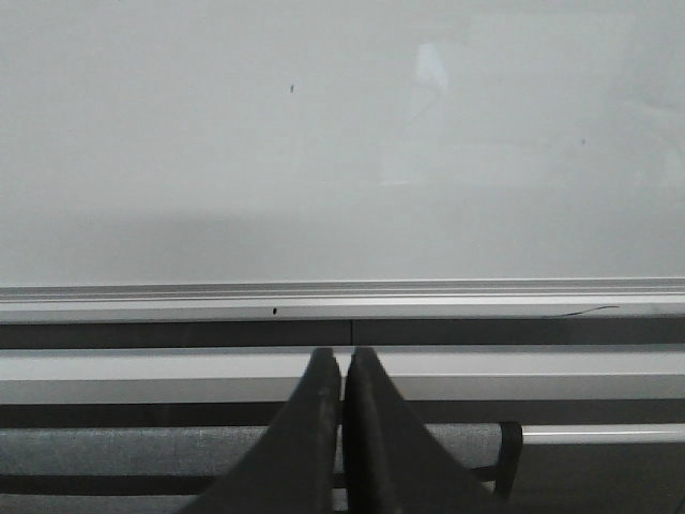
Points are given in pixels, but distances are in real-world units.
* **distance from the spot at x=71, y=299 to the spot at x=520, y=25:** 0.21 m.
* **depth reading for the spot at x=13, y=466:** 0.29 m.
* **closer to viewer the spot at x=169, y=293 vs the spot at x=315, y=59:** The spot at x=315, y=59.
